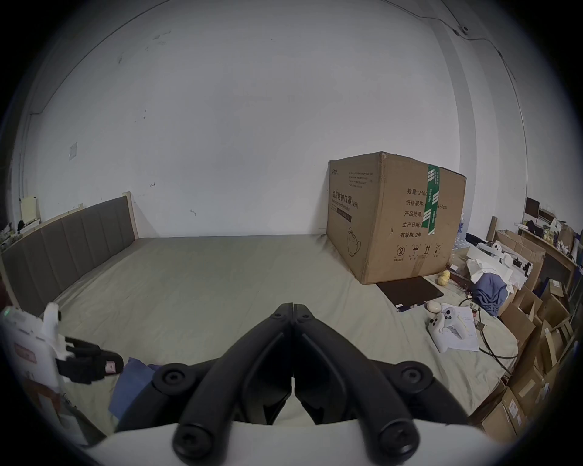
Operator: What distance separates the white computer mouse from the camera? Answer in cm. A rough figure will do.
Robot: 42
